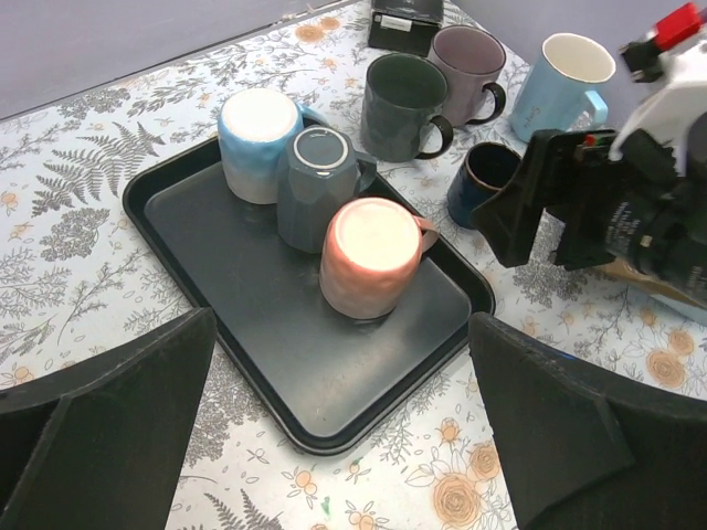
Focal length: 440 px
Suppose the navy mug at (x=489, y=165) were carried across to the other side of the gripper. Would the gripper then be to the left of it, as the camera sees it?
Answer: no
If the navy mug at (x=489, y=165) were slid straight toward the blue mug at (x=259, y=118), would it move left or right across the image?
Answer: left
